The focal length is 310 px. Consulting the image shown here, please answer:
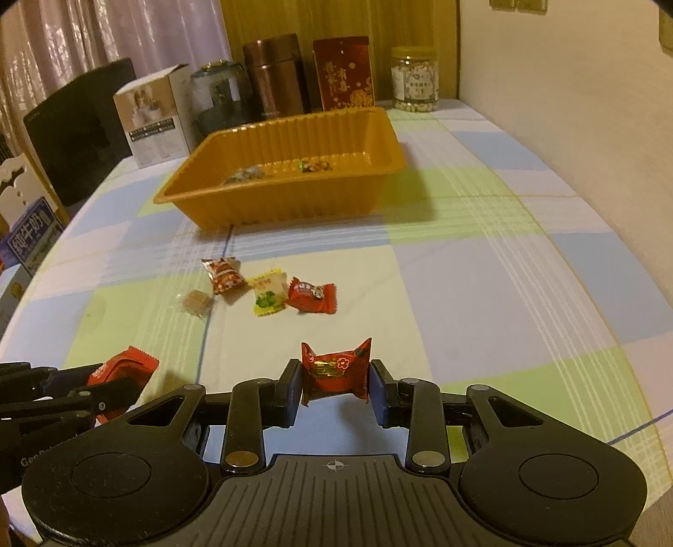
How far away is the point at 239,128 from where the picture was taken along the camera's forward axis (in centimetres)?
44.0

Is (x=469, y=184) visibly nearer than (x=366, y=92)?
Yes

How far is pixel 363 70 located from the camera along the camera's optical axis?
0.523m

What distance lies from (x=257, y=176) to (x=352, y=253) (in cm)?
20.1

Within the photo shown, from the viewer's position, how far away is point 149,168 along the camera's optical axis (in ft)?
1.813

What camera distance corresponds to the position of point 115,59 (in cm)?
101.3

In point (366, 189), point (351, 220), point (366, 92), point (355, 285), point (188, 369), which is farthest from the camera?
point (366, 92)

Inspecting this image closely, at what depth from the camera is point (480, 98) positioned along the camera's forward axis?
55.7 centimetres

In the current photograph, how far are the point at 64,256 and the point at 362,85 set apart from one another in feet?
2.019

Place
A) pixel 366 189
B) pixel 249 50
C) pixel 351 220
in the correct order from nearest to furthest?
pixel 366 189, pixel 351 220, pixel 249 50

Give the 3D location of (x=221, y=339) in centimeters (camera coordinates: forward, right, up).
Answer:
(24.3, -9.3, -5.3)

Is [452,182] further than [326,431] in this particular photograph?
Yes

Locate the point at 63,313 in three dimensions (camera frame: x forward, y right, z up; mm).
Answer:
(285, -339, -44)

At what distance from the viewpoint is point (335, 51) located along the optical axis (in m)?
0.490

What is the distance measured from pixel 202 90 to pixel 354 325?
1.778 feet

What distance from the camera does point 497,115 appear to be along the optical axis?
51.7 centimetres

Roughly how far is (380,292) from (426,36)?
0.635 metres

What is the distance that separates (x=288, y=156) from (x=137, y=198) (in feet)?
0.898

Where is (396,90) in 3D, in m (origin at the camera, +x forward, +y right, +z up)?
(0.572, 0.122, 0.380)

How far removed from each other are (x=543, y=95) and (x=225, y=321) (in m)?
0.534

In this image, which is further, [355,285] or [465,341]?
[355,285]

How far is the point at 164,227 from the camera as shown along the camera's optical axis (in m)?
0.381

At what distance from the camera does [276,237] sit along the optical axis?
1.077 ft
